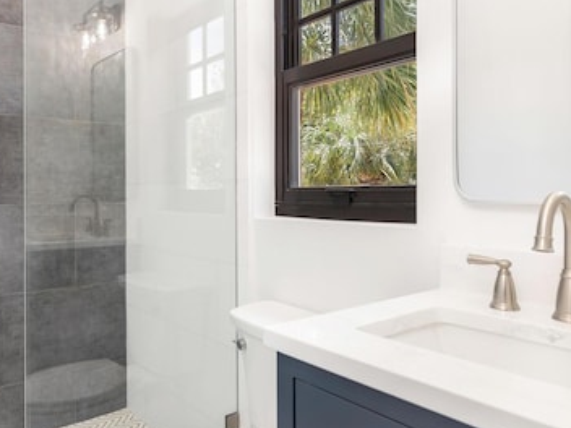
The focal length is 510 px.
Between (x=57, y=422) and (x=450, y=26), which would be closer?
(x=450, y=26)

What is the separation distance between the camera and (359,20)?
1.62 meters

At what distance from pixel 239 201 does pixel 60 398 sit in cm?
89

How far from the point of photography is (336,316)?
0.94 metres

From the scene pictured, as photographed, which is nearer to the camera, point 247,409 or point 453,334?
point 453,334

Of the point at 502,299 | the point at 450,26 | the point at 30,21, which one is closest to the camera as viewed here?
the point at 502,299

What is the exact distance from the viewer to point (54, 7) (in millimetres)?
1482

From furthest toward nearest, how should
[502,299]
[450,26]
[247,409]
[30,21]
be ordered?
[247,409] > [30,21] > [450,26] > [502,299]

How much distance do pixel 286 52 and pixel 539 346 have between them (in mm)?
1267

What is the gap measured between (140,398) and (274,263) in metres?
0.68

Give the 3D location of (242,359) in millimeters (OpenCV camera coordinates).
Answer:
(-159, 511, 1814)

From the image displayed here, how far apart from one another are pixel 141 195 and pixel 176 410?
2.57 ft

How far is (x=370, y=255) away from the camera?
1.42 metres

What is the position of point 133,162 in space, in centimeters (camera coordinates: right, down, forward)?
(-52, -18, 169)

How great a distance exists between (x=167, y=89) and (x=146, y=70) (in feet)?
0.33

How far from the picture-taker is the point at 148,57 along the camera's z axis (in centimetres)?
170

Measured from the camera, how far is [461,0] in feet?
4.00

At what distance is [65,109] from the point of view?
59.7 inches

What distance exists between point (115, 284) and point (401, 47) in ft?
3.94

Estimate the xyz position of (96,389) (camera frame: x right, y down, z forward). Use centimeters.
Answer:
(-65, 60, 171)

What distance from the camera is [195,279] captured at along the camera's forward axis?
1.84 metres

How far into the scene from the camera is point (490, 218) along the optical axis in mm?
1167

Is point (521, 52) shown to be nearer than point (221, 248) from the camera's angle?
Yes
